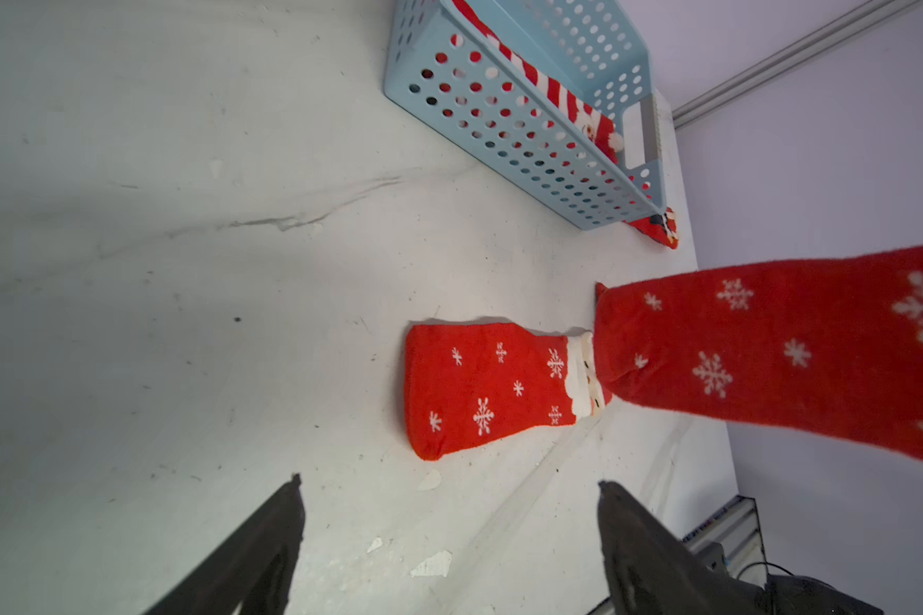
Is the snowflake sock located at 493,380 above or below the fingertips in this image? In the image, the snowflake sock located at 493,380 is above the fingertips.
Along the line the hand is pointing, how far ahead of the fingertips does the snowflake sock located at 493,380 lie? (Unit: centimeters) 15.3 centimeters along the approach axis.
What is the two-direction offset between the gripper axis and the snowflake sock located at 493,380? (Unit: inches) Go 1.1 inches right and 3.2 inches down.
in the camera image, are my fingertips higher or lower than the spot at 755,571 The fingertips are higher in the camera image.
